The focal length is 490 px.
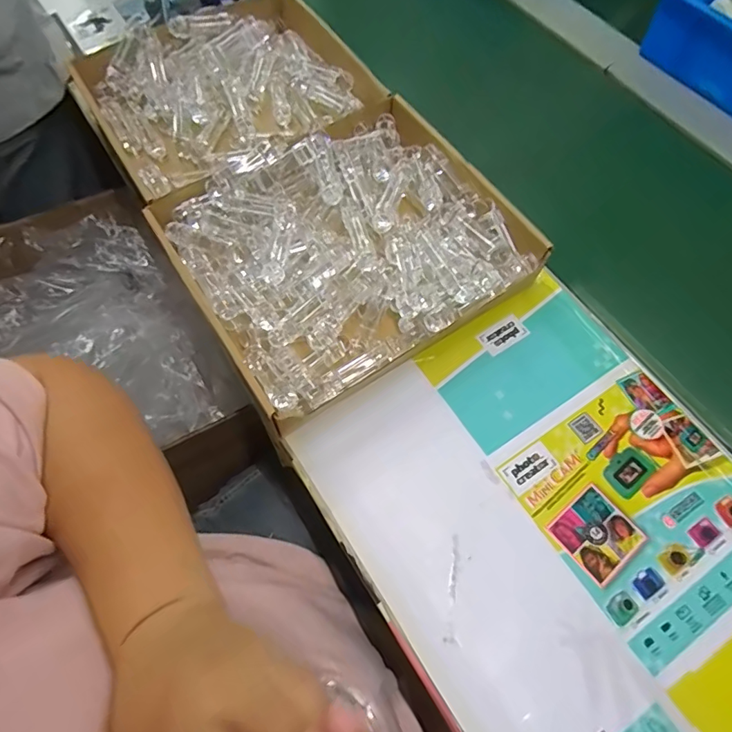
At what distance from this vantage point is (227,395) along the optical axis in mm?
724

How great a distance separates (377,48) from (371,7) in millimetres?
70

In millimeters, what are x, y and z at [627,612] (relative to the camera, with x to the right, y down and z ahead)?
(210, 198, 391)

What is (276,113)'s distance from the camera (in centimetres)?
62.1

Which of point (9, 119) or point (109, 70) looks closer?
point (109, 70)

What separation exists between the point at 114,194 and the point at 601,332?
0.676m

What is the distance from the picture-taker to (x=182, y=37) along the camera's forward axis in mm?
623

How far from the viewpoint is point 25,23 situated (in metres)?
0.615

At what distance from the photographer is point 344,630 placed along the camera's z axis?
1.543ft

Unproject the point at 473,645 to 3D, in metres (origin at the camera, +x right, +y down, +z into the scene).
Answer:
(0.084, 0.219, 0.382)

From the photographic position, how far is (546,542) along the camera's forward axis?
41.1 centimetres

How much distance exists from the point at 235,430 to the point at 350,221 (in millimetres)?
276

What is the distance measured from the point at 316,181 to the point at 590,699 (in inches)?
21.11

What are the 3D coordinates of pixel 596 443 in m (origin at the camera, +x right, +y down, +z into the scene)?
(0.211, 0.071, 0.446)

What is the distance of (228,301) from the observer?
47.3 cm

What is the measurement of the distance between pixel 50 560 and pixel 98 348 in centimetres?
36.3

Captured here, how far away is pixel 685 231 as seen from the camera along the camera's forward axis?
84.5 centimetres

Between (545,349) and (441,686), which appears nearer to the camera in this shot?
(441,686)

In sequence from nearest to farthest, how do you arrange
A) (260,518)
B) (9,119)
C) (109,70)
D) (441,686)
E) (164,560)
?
(164,560) → (441,686) → (260,518) → (109,70) → (9,119)

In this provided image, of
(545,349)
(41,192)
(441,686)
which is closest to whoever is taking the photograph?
(441,686)

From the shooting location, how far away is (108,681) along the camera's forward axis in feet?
0.790

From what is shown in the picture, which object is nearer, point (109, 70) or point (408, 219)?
point (408, 219)

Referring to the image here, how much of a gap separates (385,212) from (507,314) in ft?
0.543
